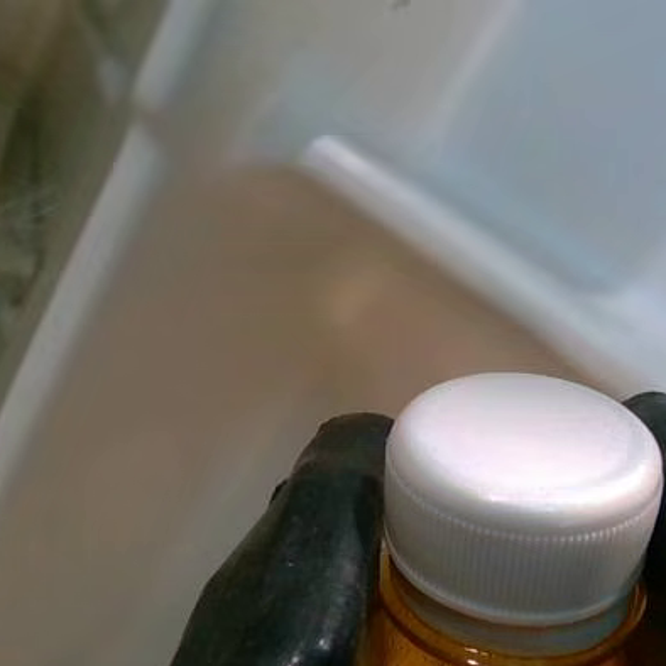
From the image, the width of the white cap is estimated at 26 millimetres.
Measured from the camera, the white cap is 64 millimetres away.
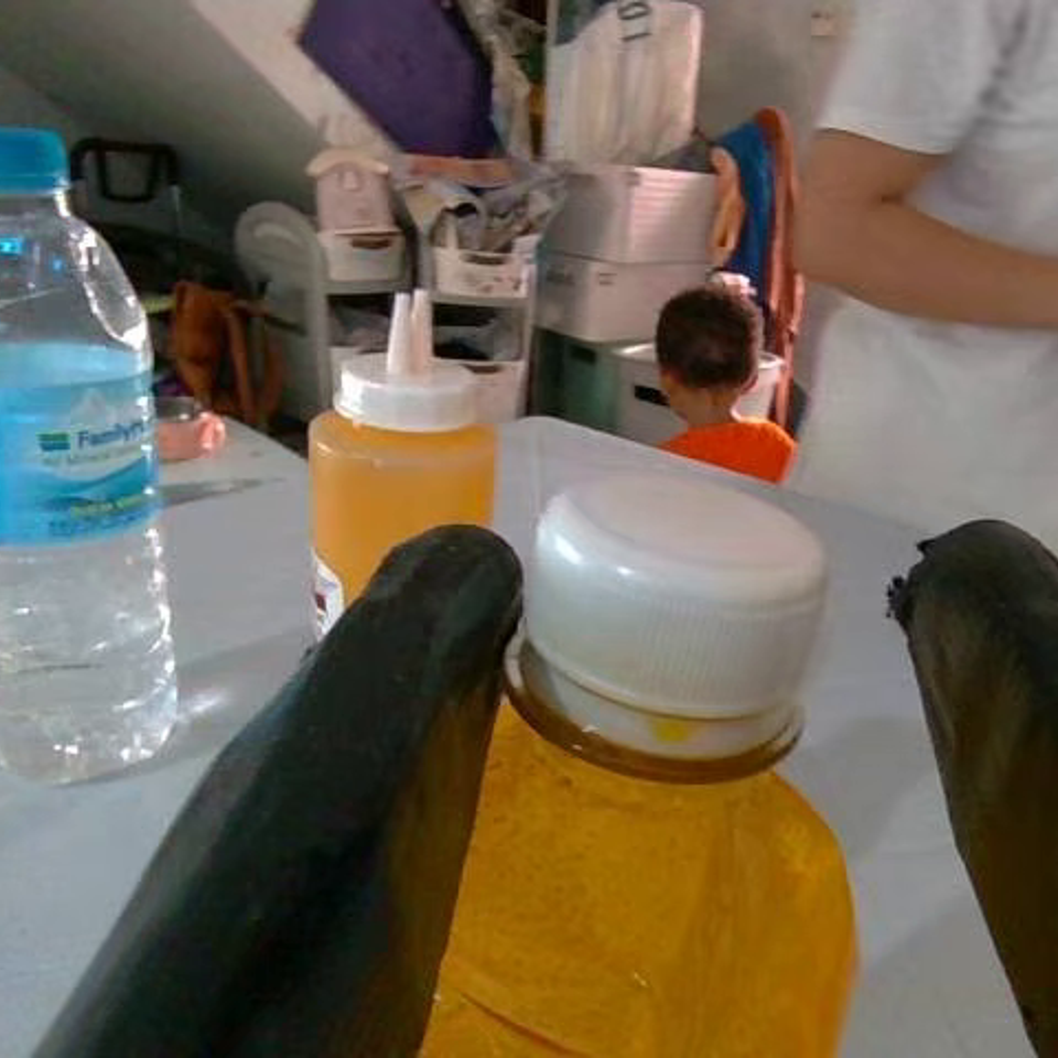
Measured from the camera, the orange juice bottle located at <402, 452> is 240 millimetres away.
